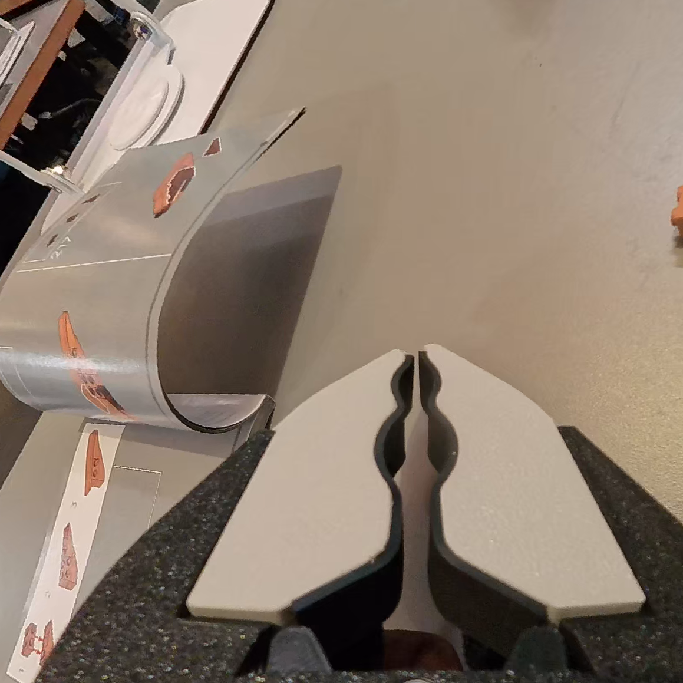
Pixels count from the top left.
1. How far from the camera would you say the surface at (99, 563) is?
223 millimetres
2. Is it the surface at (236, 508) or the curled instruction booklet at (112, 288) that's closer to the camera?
The surface at (236, 508)
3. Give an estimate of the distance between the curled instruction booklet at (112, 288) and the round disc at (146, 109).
246 millimetres
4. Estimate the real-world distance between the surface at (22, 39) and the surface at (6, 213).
464 millimetres
